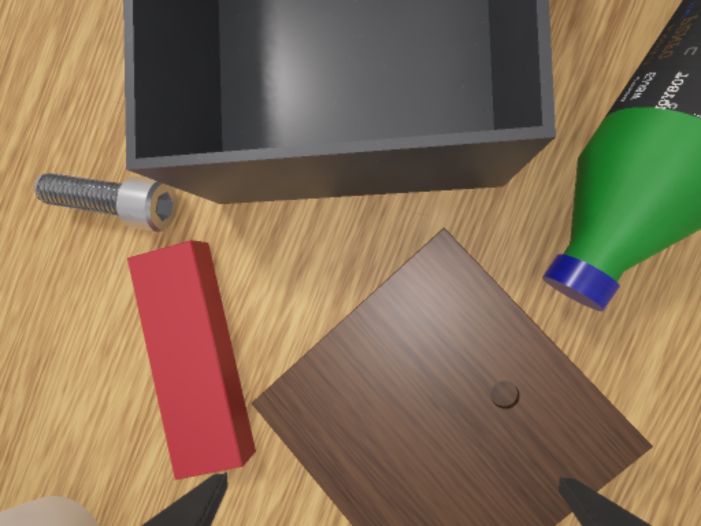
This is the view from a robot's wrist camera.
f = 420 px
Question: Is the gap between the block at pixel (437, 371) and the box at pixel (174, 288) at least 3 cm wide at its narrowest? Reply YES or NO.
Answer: NO

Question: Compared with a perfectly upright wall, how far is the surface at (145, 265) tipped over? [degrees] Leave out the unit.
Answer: 90

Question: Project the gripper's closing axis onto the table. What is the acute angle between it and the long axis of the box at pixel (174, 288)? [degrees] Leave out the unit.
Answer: 76

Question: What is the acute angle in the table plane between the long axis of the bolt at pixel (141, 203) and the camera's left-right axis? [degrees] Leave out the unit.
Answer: 10

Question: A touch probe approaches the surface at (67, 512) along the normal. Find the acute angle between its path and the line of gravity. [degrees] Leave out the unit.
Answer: 78

